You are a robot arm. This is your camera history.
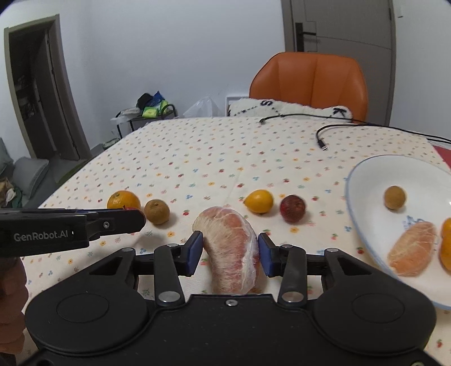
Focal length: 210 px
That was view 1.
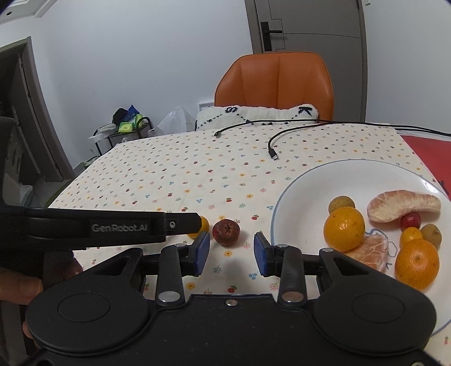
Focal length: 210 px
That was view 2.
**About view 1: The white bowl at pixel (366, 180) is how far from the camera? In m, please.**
Maybe 0.192 metres.

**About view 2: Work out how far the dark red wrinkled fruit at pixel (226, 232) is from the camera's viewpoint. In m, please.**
The camera is 0.196 metres from the dark red wrinkled fruit at pixel (226, 232).

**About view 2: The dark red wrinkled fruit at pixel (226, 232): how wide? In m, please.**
Looks like 0.027 metres.

